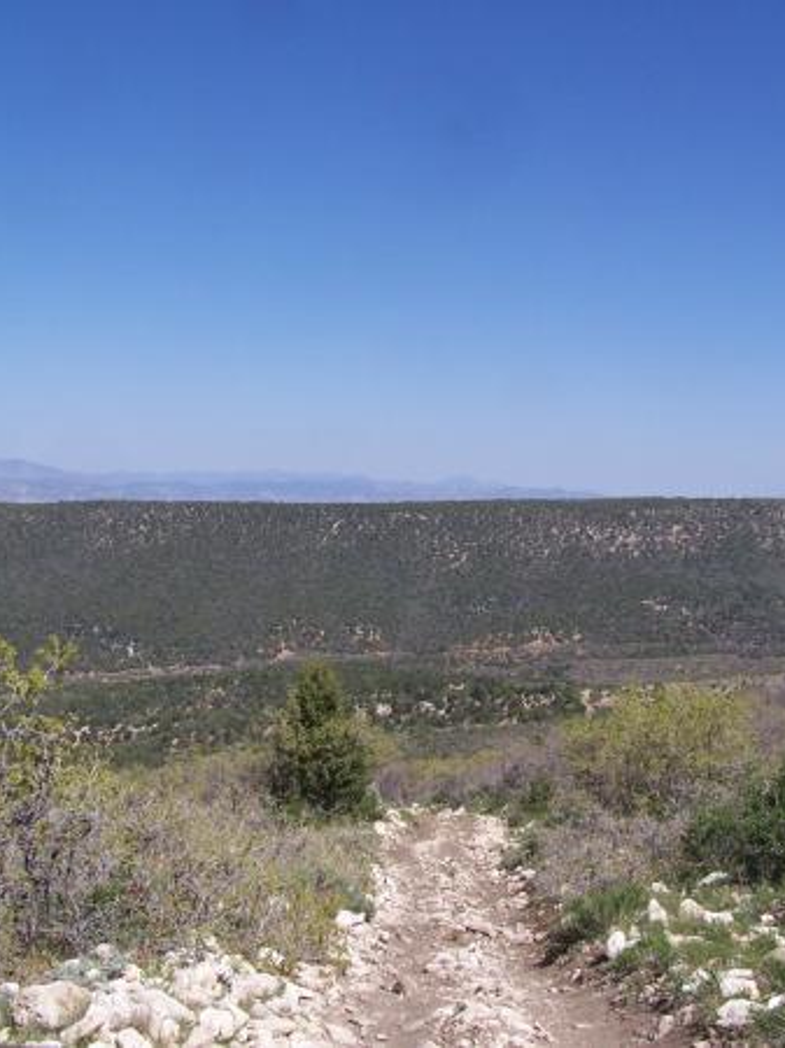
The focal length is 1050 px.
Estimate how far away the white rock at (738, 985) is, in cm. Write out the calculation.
Edges: (718, 984), (758, 984)
Physical span: about 30.6 cm
Apparent span = 758 - 718 = 40 px
Distance = focal length * physical span / apparent span = 1050 * 30.6 / 40 = 803.2 cm
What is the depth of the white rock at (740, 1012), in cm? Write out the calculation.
Edges: (716, 1013), (756, 1013)
Physical span: about 28.7 cm
Apparent span = 756 - 716 = 40 px
Distance = focal length * physical span / apparent span = 1050 * 28.7 / 40 = 753.4 cm
